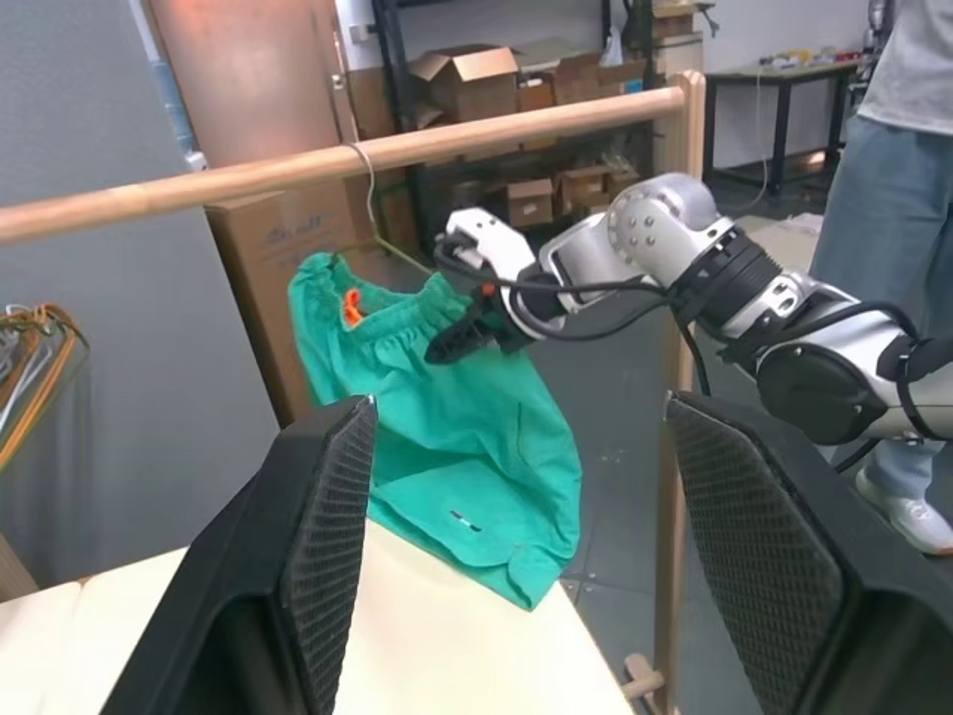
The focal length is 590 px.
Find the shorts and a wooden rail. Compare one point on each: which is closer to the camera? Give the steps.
Shorts: at (447, 432), depth: about 52.1 cm
Wooden rail: at (341, 158), depth: about 39.6 cm
Depths: 39.6 < 52.1
Closer: wooden rail
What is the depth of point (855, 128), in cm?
98.8
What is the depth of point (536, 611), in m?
0.446
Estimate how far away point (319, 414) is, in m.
0.092
